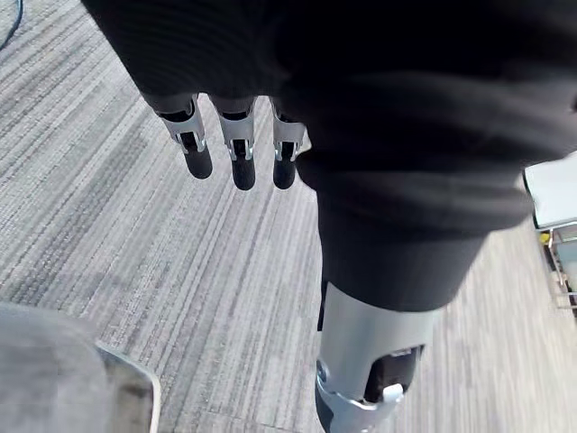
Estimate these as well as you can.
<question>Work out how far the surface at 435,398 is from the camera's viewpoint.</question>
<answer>Approximately 74.8 cm.</answer>
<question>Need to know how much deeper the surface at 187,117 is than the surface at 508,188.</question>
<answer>Approximately 5.8 cm.</answer>
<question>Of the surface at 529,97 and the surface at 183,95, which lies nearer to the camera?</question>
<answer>The surface at 529,97.</answer>
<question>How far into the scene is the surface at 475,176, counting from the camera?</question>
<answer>Approximately 5.5 cm.</answer>
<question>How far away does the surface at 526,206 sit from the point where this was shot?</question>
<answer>Approximately 6.0 cm.</answer>
